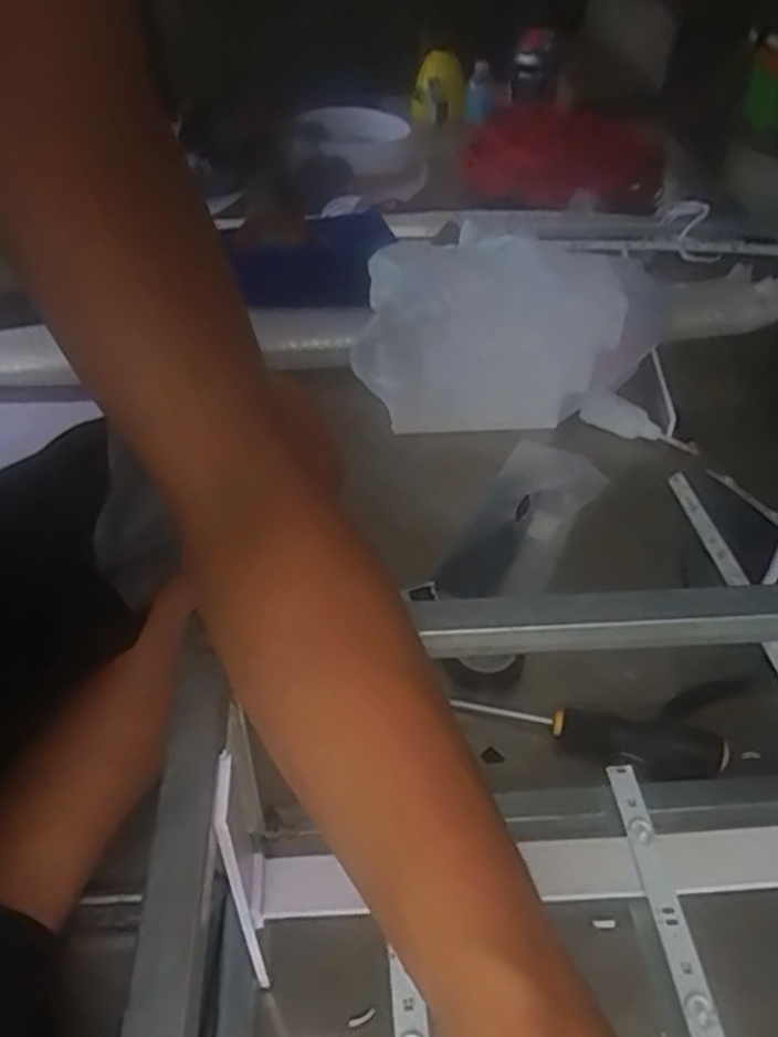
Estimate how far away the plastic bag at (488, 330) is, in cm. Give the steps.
Opposite edges: (355, 341), (620, 341)
Actual size: about 26.8 cm
Apparent size = 620 - 355 = 265 px
Focal length: about 770 px
Depth = focal length * actual size / apparent size = 770 * 26.8 / 265 = 77.9 cm
